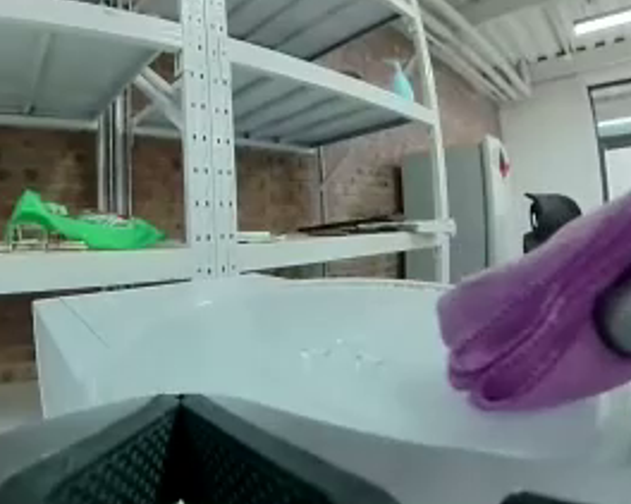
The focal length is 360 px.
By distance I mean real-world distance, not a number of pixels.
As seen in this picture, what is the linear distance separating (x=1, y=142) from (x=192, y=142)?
2.437 feet

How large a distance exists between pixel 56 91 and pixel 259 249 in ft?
2.191

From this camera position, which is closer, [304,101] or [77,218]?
[77,218]

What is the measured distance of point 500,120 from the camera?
472.0 cm

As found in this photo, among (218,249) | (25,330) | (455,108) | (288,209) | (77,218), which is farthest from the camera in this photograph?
(455,108)

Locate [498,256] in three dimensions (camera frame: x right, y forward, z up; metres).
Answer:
(1.023, 2.091, -0.034)

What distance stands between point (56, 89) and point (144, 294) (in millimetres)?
728

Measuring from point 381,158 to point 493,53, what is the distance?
74.19 inches

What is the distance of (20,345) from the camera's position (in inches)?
33.62

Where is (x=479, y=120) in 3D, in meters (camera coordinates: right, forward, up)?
(1.844, 3.958, 1.370)

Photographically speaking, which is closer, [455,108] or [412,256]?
[412,256]

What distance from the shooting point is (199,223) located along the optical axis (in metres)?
0.599

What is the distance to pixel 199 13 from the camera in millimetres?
587

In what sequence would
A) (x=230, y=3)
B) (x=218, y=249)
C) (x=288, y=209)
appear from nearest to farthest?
(x=218, y=249) → (x=230, y=3) → (x=288, y=209)

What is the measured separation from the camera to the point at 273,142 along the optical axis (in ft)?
4.954

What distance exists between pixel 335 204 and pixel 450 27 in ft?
6.326

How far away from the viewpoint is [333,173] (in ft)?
6.424

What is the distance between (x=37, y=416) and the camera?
672 millimetres

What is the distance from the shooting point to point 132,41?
500mm

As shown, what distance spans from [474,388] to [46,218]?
0.584 meters

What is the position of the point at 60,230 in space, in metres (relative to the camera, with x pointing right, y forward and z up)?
(-0.405, 0.481, 0.031)

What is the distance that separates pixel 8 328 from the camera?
2.700 ft

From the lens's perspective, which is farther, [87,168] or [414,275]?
[414,275]
